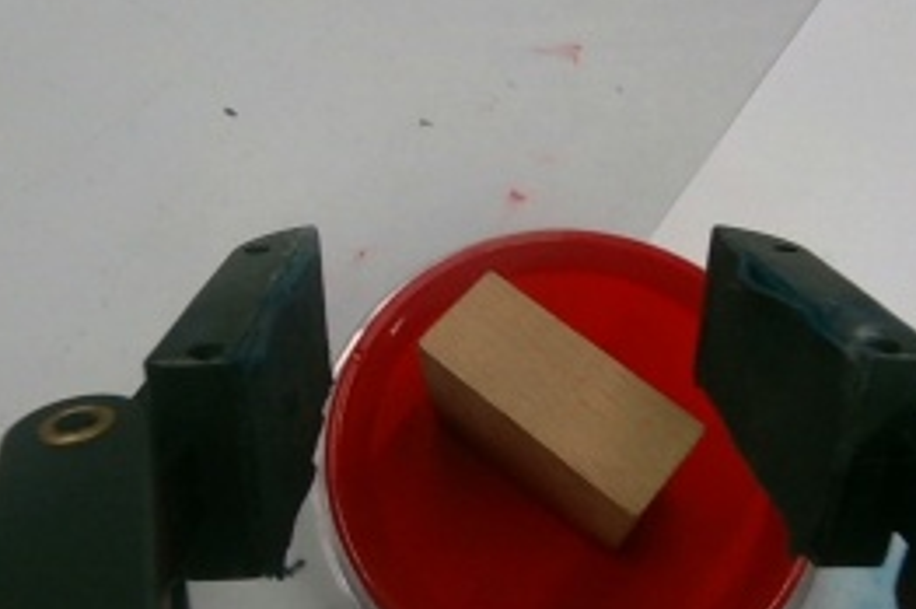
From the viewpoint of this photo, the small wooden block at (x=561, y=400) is 9.5 centimetres away.
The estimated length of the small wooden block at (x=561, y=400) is 3.5 centimetres.
